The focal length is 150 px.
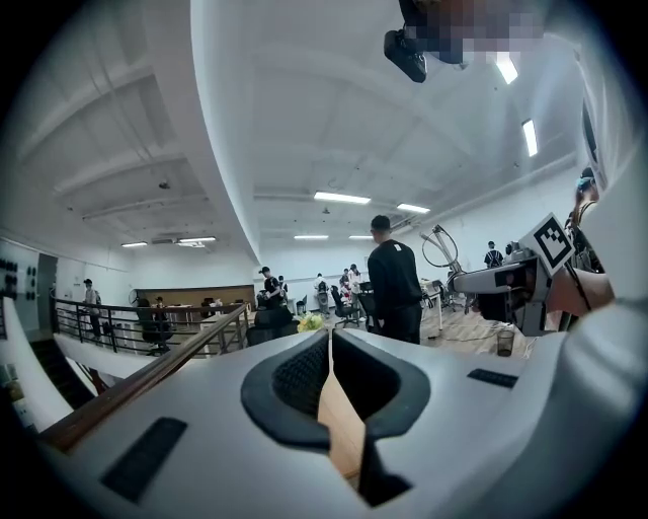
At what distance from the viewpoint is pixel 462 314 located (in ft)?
8.332

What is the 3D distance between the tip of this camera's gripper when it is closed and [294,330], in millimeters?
1419

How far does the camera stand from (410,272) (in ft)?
3.635

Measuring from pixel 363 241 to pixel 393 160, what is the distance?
4.134 metres

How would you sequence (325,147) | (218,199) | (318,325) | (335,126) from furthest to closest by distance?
(325,147)
(335,126)
(218,199)
(318,325)

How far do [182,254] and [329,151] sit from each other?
224.05 inches

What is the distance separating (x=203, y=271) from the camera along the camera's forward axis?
14.624 feet

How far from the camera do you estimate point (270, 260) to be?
5271 millimetres

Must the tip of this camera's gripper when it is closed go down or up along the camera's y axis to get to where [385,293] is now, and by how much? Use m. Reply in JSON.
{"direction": "down", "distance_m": 0.231}

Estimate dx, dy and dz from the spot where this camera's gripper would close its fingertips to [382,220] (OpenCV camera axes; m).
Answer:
(0.492, -0.364, 1.160)

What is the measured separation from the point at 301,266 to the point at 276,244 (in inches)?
46.63

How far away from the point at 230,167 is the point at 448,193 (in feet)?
17.532

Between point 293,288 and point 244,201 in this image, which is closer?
point 244,201

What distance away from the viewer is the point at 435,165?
2.862 m

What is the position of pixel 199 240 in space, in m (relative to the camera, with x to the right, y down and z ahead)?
(-3.668, -0.445, 3.730)

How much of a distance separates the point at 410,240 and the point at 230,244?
6649mm

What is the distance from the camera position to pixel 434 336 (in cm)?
212.5

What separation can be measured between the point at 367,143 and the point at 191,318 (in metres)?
6.769

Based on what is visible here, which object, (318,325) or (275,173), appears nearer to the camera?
(318,325)

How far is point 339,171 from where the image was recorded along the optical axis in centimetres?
307.8

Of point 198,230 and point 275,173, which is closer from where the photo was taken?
point 275,173

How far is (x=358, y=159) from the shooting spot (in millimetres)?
2758

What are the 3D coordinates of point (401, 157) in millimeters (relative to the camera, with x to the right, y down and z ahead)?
(1617, -2085, 2707)

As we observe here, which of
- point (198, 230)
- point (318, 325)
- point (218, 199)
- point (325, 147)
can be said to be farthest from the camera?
point (198, 230)

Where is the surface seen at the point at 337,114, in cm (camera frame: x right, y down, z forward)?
(18.8, -212.8, 179.2)

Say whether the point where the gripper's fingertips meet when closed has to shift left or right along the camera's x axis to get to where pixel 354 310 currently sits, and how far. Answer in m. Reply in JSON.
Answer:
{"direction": "right", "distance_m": 0.709}

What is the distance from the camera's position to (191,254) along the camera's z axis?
435.0 cm
